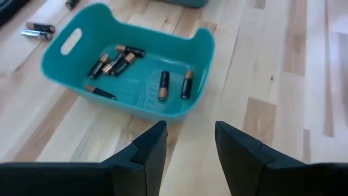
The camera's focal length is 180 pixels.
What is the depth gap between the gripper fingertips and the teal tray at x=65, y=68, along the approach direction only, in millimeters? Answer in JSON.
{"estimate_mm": 155}
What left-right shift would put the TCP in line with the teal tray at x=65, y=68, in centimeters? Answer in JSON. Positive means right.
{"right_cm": -16.9}
